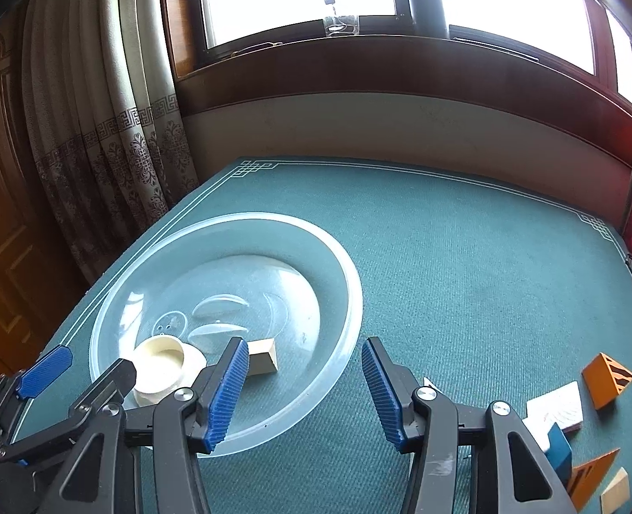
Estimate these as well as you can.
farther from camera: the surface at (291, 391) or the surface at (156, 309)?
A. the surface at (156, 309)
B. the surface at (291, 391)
A
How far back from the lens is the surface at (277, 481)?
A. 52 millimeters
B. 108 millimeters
B
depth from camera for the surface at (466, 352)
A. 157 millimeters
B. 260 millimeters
A
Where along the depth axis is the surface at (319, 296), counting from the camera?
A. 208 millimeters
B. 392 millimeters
A
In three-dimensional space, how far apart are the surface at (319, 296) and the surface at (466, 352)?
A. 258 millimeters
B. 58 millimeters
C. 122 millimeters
C
